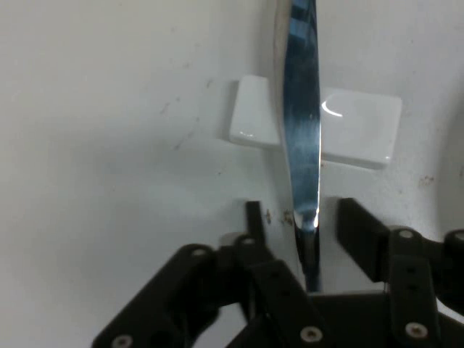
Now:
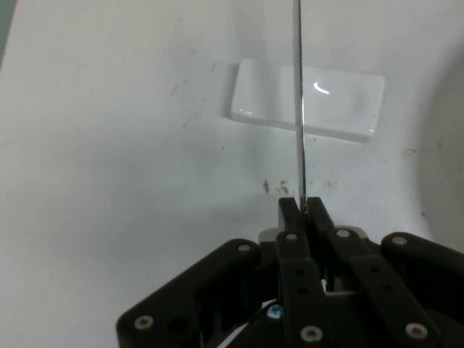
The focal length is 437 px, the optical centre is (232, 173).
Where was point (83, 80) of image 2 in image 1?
[62, 96]
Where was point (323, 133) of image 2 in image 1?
[333, 159]
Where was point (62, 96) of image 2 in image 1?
[38, 113]
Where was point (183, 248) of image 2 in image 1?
hidden
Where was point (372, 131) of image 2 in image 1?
[388, 158]
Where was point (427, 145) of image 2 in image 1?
[446, 173]
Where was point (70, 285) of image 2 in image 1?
[45, 328]
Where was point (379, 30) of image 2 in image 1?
[393, 46]
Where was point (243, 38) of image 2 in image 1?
[242, 52]
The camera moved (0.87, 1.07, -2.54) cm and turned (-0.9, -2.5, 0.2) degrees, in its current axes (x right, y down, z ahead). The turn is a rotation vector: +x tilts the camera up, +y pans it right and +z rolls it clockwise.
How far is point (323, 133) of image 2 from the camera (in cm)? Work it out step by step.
Match in image 1: (333, 159)
Lens distortion: small
With the camera's turn undone = (333, 159) rotated by (0.9, 2.5, -0.2) degrees = (353, 152)
Shift in x = 353 - 323 = 30 px
Pixels from centre = 353 - 232 = 121 px
Depth = (focal length · move right - pixels from centre · move ahead) / shift = (437 · 0.87 - 121 · (-2.54)) / 30 = (380.19 - (-307.34)) / 30 = 687.53 / 30 = 22.9 cm
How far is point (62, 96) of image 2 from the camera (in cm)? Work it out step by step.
Match in image 1: (38, 113)
Lens distortion: small
With the camera's turn undone = (38, 113) rotated by (0.9, 2.5, -0.2) degrees = (60, 108)
Shift in y = 108 - 96 = 12 px
Pixels from centre = 108 - 173 = -65 px
Depth = (focal length · move down - pixels from centre · move ahead) / shift = (437 · 1.07 - (-65) · (-2.54)) / 12 = (467.59 - 165.1) / 12 = 302.49 / 12 = 25.2 cm
